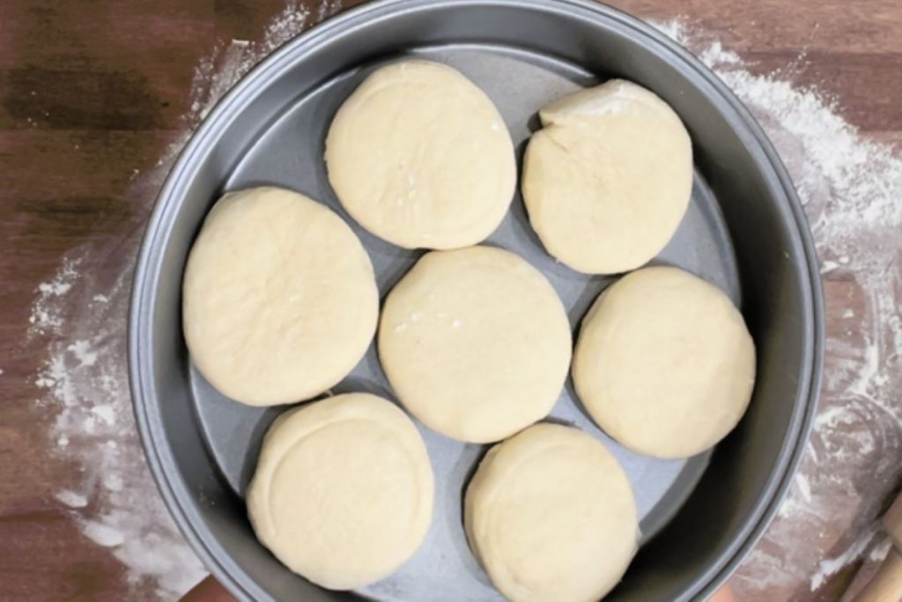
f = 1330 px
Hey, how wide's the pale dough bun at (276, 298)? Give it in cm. 6.8
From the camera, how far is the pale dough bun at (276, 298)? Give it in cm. 46.3
